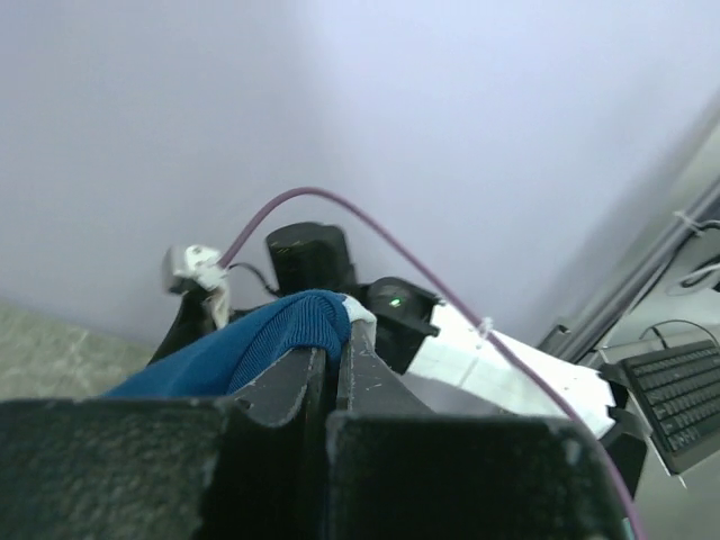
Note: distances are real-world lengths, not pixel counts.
need distance the spot at (x=213, y=74) to the spot at (x=504, y=172)
=> ~40.7 cm
closest to cam between the spot at (x=504, y=172) and the spot at (x=495, y=300)?
=> the spot at (x=504, y=172)
Compute the depth of the spot at (x=213, y=74) in camera coordinates.
=> ~55.0 cm
How do the spot at (x=413, y=295) and the spot at (x=272, y=154) compare, which is closer to the camera?
=> the spot at (x=413, y=295)
How far is the spot at (x=208, y=174) from me, looking through this camera?
=> ~62.5 cm
How far does the spot at (x=26, y=86) lie from the point of view of this shot?
=> ~56.7 cm
